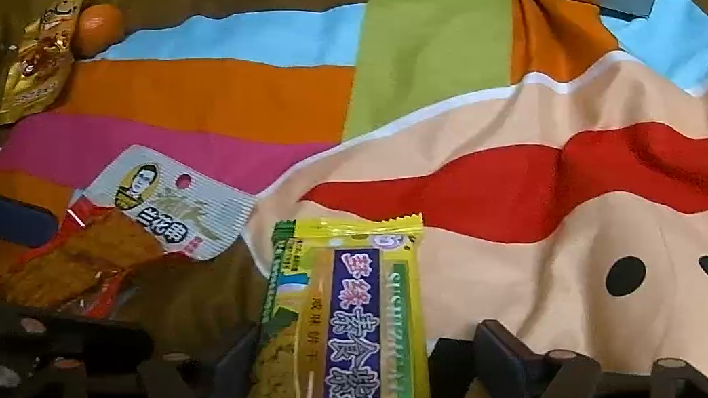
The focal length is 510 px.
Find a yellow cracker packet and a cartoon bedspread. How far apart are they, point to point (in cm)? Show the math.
Yellow cracker packet: pixel (339, 395), depth ≈ 11.8 cm
Cartoon bedspread: pixel (686, 181), depth ≈ 18.1 cm
Difference across the image ≈ 15.2 cm
Depth difference = 18.1 − 11.8 = 6.3 cm
Distance = √(difference across the image² + depth difference²) = √(15.2² + 6.3²) = 16.5 cm
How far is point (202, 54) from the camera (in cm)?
24.4
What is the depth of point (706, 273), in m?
0.135
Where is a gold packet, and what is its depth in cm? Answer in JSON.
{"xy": [38, 74], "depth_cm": 24.3}
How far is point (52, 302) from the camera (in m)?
0.159
